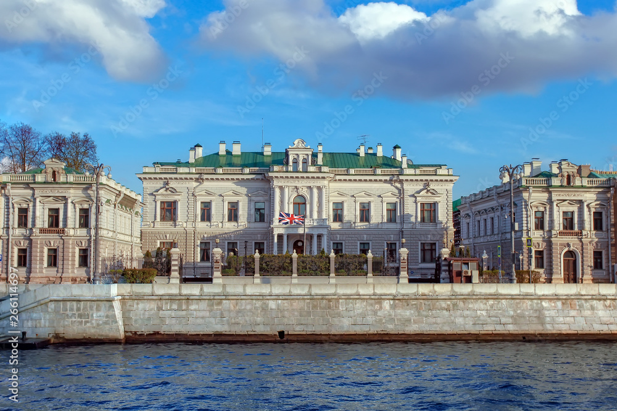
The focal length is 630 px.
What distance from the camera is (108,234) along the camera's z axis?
5066cm

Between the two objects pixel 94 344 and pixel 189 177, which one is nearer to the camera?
pixel 94 344

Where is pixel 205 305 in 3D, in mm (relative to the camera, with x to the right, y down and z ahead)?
(-4920, 4816, 30141)

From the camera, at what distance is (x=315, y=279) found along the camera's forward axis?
37.8m

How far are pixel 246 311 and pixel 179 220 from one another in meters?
25.3

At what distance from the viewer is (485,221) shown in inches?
2371

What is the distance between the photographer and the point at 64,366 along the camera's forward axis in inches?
952

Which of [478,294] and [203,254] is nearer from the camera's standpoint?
[478,294]

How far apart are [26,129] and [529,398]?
171 feet

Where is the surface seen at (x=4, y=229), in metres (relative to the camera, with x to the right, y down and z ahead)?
(-23.43, 1.85, 48.44)

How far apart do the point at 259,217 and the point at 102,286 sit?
1017 inches

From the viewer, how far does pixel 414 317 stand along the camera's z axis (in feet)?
99.8

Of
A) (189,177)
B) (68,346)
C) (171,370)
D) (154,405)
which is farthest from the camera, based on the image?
(189,177)

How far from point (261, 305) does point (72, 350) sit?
8.64 m

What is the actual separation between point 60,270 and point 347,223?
23484 mm

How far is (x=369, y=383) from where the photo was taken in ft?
73.5

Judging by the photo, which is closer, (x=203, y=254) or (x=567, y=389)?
(x=567, y=389)

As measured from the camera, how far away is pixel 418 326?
30234 mm

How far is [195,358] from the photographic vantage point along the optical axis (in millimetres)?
26047

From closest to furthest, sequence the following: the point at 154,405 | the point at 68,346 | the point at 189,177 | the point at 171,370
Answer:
1. the point at 154,405
2. the point at 171,370
3. the point at 68,346
4. the point at 189,177

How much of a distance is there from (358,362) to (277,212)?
28.4 metres

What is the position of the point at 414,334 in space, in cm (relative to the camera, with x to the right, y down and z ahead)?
(507, 620, 3014)

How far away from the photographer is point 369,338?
97.9ft
